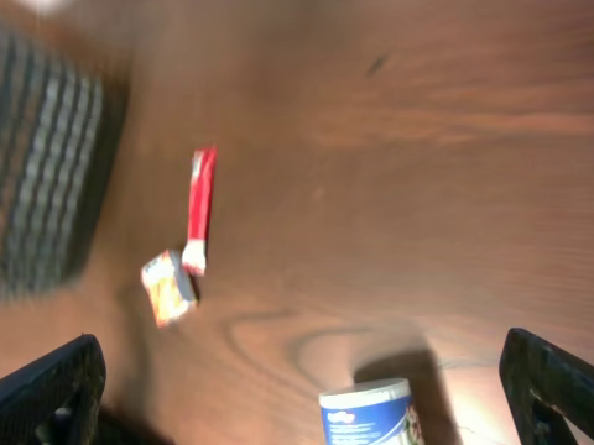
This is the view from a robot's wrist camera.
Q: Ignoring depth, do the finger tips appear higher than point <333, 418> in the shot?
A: Yes.
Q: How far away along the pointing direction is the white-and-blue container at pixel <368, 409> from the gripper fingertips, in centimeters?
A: 14 centimeters more.
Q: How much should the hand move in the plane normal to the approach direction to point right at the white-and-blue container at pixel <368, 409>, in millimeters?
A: The alignment correction needed for the white-and-blue container at pixel <368, 409> in the gripper frame is 53 millimeters to the right and 176 millimeters down.
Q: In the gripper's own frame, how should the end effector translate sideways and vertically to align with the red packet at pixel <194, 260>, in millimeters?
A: Aligning the claw with the red packet at pixel <194, 260> in the gripper's own frame takes 128 millimeters to the left and 184 millimeters down.
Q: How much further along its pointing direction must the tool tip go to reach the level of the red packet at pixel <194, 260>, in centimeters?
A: The red packet at pixel <194, 260> is 37 centimeters ahead.
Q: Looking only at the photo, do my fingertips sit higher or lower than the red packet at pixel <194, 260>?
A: In the photo, the fingertips appear lower than the red packet at pixel <194, 260>.
